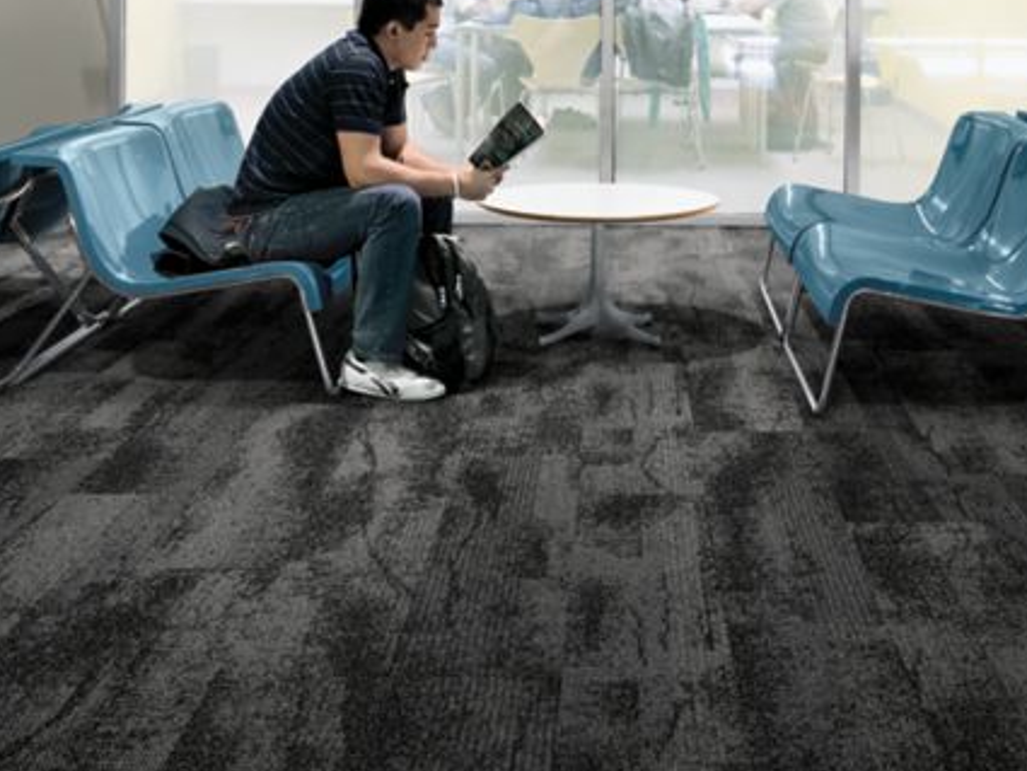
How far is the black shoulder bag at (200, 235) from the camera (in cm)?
496.9
